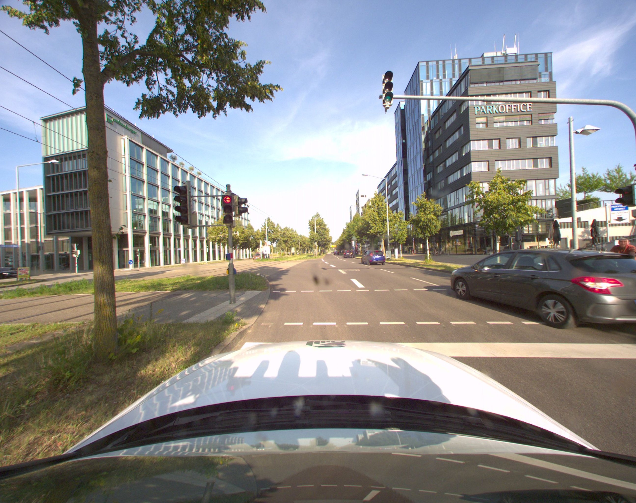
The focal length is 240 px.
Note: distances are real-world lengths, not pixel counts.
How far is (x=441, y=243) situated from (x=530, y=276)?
46.2m

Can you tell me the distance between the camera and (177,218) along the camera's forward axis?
647 cm

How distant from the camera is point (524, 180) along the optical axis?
12122 mm

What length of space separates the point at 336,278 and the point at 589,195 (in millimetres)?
54713

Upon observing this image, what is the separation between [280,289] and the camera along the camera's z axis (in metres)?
9.65

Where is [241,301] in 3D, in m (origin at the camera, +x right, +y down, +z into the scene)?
(-2.45, 1.54, 7.24)

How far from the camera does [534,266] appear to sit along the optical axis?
509 centimetres

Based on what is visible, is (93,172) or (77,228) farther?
(77,228)

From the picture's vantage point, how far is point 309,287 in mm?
9791

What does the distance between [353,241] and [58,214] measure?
59923 mm

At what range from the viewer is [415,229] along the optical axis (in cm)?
2147

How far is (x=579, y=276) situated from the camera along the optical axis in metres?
4.13

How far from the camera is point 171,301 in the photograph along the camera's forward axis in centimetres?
742

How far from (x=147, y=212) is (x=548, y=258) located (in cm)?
6081

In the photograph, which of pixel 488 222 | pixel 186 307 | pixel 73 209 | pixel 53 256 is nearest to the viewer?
pixel 186 307

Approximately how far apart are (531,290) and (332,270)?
521 inches

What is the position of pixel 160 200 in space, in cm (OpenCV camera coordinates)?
(-3619, -1090, 5316)

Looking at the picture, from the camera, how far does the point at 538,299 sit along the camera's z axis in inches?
188

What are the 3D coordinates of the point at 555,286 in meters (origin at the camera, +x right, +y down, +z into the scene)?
(4.37, 0.68, 4.47)

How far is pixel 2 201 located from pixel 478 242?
4069 inches

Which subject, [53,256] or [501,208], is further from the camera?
[53,256]

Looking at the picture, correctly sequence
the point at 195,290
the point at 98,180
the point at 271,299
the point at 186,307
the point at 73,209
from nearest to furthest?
the point at 98,180
the point at 186,307
the point at 271,299
the point at 195,290
the point at 73,209

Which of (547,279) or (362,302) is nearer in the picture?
(547,279)
